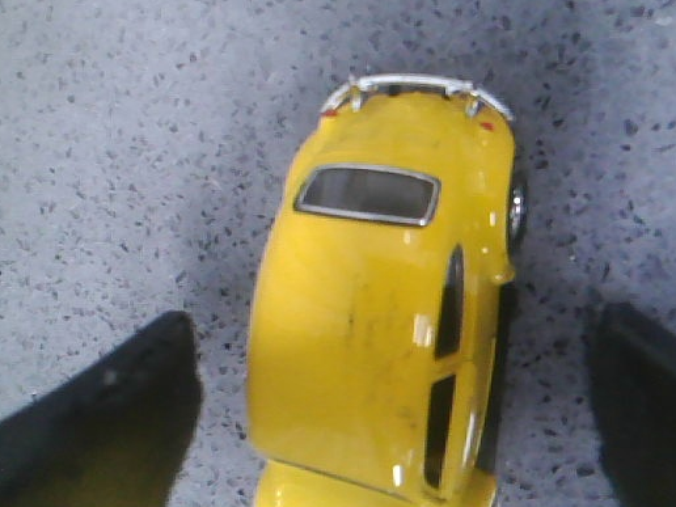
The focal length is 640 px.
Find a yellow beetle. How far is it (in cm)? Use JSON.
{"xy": [384, 270], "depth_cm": 10.5}
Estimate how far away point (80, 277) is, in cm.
17.7
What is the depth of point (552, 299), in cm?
13.1
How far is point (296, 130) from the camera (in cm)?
15.2
